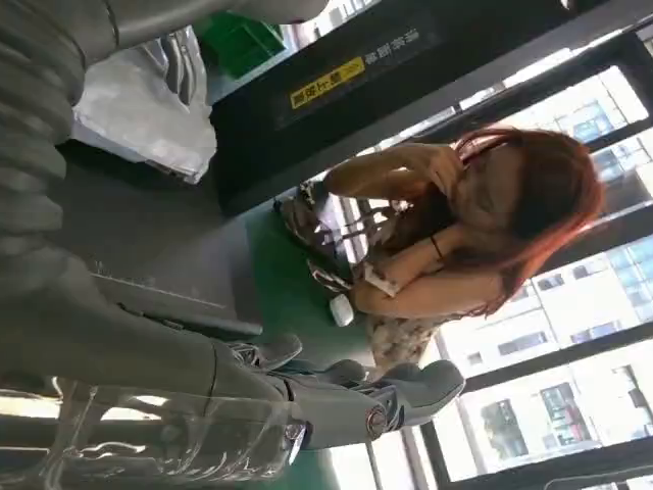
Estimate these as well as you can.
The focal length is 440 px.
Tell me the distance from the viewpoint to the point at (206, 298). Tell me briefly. 440 millimeters.
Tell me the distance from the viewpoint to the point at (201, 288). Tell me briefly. 441 millimeters.
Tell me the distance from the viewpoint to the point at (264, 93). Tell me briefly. 546 millimeters.
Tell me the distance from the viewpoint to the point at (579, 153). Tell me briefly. 652 millimeters.
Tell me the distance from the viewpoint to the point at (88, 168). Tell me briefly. 371 millimeters.
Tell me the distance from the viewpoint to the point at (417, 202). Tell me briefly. 860 millimeters.
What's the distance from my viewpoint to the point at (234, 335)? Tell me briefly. Roughly 467 millimeters.
